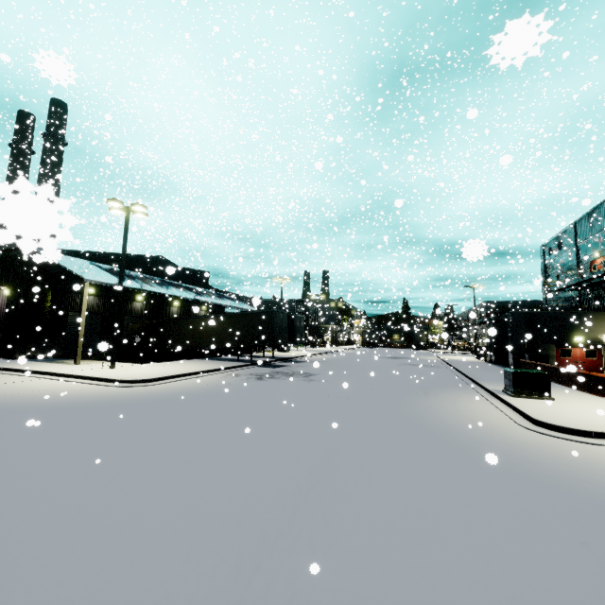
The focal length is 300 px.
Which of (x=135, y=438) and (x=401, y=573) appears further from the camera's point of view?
(x=135, y=438)

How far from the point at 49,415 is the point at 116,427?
268 centimetres

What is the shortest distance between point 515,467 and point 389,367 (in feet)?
69.6

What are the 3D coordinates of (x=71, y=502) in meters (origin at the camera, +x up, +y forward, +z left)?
(-2.94, 4.45, 3.40)

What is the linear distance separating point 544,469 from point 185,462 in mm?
7265

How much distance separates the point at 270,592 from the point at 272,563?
0.38 m

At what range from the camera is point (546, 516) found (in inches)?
177

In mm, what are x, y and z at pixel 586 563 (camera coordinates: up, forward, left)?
(-3058, 3539, -3323)

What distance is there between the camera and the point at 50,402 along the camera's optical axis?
34.2ft

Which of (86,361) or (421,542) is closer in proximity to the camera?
(421,542)

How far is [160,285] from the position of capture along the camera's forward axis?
92.6 feet

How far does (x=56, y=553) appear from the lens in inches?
135

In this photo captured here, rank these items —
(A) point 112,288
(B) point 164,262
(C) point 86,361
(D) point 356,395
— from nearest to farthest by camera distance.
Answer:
(D) point 356,395 < (C) point 86,361 < (A) point 112,288 < (B) point 164,262

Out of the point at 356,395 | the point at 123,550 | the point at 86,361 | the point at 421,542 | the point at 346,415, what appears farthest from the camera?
the point at 86,361

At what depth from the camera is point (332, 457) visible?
6.48m

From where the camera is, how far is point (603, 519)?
4.46m

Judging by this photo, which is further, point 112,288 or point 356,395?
point 112,288

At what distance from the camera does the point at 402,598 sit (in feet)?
9.82

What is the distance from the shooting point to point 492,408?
1163cm

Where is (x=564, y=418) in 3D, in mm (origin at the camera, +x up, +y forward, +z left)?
(-3610, 9430, -8177)

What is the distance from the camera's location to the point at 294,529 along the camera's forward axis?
3.99 meters

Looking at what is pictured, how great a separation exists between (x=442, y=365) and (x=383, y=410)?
920 inches

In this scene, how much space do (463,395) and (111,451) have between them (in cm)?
1409
